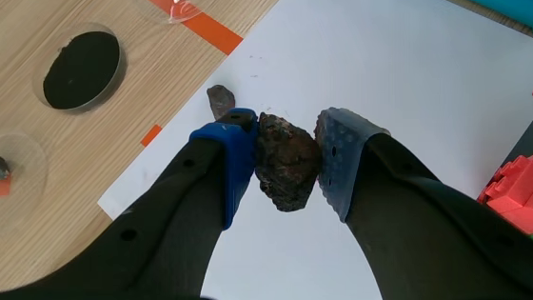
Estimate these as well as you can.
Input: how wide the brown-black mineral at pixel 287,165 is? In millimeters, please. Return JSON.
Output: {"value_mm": 25}
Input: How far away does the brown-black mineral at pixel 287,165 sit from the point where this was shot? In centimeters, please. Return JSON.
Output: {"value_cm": 13.9}
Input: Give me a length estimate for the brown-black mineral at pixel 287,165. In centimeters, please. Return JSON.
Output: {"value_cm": 3.7}
